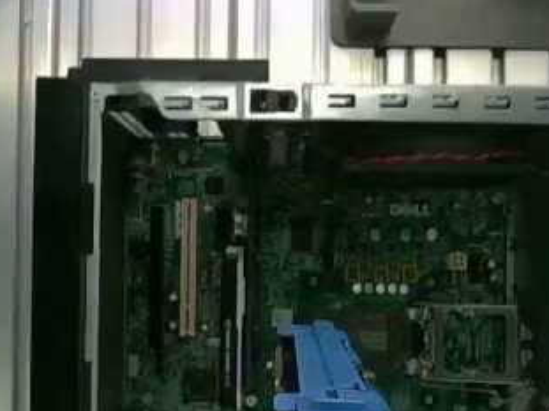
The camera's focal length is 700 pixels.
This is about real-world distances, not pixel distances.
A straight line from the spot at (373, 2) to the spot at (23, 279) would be 29.3 centimeters long.
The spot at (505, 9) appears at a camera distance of 46.8 centimeters.
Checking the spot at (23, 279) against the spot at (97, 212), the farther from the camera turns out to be the spot at (23, 279).
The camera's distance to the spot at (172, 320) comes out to 44.2 centimeters.
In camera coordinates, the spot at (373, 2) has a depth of 45.2 centimeters.
